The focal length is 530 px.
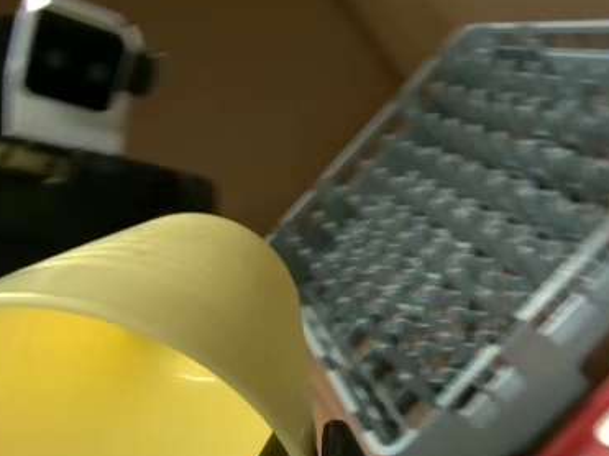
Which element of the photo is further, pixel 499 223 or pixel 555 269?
pixel 499 223

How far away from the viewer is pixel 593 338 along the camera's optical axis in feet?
1.451

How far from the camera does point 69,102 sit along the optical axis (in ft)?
0.826

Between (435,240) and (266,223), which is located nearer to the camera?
(435,240)

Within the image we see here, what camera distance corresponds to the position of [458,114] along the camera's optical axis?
0.771 meters

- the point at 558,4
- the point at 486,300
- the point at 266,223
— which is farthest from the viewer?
the point at 266,223

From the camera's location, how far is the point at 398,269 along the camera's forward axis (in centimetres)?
70.1

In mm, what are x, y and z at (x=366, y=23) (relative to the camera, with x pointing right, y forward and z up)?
(116, 996, 377)

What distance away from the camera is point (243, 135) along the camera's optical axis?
38.29 inches

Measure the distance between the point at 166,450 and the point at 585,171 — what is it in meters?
0.553

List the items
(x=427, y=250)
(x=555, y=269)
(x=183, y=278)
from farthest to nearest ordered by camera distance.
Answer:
(x=427, y=250)
(x=555, y=269)
(x=183, y=278)

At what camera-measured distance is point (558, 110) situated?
2.042 ft

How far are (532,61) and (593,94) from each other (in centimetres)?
11.6

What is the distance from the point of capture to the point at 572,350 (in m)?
0.440

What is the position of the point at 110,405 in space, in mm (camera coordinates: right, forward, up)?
(-48, 129, -44)

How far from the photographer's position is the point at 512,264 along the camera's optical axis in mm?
576

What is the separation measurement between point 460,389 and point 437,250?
0.276 meters

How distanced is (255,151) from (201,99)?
0.435 ft

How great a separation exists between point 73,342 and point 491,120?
667 millimetres

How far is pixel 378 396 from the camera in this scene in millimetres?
574

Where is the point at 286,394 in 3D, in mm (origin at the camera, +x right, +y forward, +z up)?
(-3, 83, -26)

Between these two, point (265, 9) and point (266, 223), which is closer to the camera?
point (265, 9)

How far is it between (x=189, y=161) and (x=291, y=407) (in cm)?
90.4
